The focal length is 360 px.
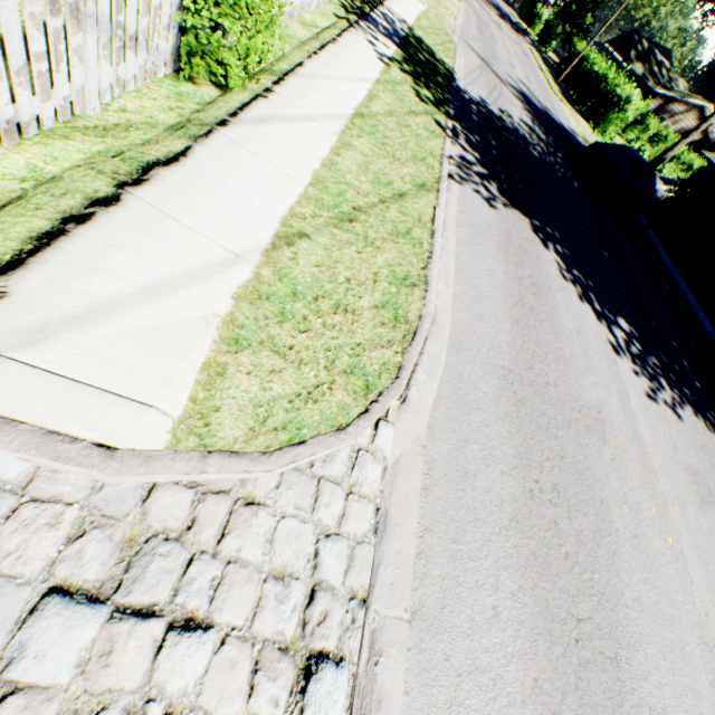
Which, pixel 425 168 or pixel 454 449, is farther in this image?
pixel 425 168

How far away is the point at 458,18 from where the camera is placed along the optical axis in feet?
67.4

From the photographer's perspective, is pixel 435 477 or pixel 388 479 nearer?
pixel 388 479

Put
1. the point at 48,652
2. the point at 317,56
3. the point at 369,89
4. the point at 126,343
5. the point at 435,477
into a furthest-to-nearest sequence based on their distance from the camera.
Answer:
the point at 369,89, the point at 317,56, the point at 435,477, the point at 126,343, the point at 48,652

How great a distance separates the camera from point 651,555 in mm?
4406

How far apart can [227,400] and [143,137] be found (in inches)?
118

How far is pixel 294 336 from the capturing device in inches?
126

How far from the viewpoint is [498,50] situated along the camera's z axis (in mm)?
22625

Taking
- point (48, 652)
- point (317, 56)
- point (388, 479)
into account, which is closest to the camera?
point (48, 652)

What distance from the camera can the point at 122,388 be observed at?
231 centimetres

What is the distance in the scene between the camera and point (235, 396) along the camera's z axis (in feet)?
8.72

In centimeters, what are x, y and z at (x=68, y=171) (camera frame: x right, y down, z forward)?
(-240, -154, 297)

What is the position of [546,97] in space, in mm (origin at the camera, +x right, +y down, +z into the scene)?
(12208, -16745, 23047)

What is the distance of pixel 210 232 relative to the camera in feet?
10.9

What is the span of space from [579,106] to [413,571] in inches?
1627

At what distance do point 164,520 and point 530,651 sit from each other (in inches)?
120

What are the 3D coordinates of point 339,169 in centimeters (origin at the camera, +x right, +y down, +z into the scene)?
(-26, -267, 508)

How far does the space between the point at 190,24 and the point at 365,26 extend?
8043 millimetres

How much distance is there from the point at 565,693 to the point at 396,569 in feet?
5.93

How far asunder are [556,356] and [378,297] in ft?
11.6

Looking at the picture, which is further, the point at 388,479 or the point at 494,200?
the point at 494,200

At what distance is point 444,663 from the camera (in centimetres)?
254

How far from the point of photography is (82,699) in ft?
5.36
